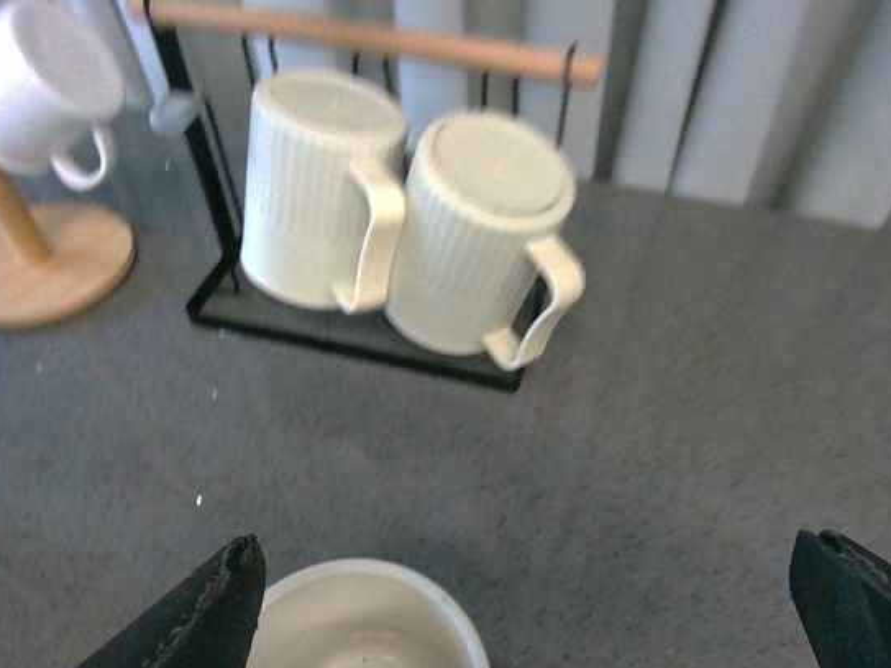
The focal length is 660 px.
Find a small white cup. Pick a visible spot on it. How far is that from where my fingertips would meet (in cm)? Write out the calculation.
Where the fingertips would meet: at (506, 548), depth ≈ 10.0 cm
Small white cup: at (489, 184), depth ≈ 28.8 cm
Forward = object depth - fingertip depth = 28.8 - 10.0 = 18.8 cm
Right of the fingertips ≈ 0.7 cm
Down from the fingertips ≈ -11.8 cm
Straight-line distance = √(forward² + right² + down²) = √(18.8² + 0.7² + (-11.8)²) = 22.2 cm
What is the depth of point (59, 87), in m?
0.345
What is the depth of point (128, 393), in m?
0.401
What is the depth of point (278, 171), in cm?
30.6
